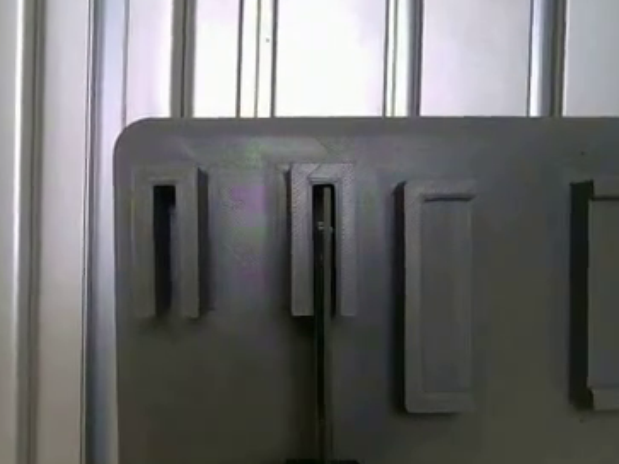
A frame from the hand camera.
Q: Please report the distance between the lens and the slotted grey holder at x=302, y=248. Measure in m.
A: Roughly 0.165 m from the viewpoint.
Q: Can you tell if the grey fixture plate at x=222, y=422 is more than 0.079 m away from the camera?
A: yes
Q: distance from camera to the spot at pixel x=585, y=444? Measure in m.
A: About 0.178 m.
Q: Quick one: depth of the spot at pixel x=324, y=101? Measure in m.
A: 0.185 m or so.
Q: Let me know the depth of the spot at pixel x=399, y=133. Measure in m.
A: The camera is 0.178 m from the spot at pixel x=399, y=133.
